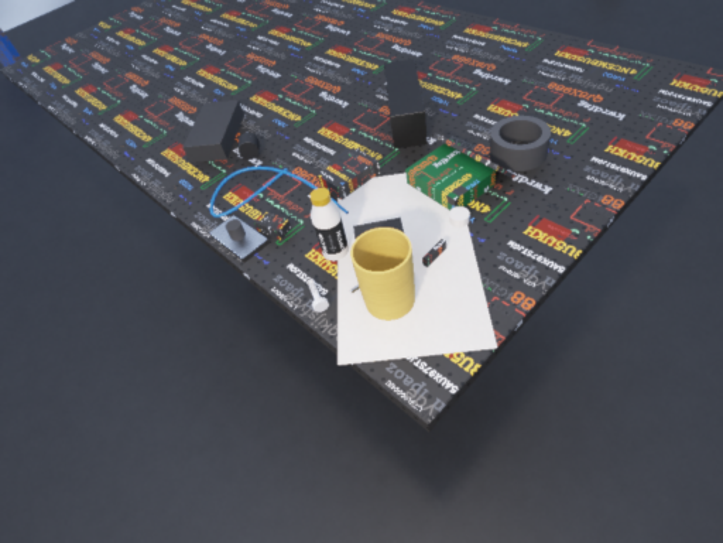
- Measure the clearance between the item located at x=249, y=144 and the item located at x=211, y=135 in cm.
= 3.0
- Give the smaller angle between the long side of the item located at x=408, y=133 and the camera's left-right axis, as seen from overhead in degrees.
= 88
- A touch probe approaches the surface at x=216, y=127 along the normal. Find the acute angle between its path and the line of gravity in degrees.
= 1
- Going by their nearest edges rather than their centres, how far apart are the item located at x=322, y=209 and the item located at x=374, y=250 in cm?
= 8.1
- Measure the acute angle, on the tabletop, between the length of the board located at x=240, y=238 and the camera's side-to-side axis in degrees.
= 44
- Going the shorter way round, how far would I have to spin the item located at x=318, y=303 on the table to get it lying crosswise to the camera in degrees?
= 68
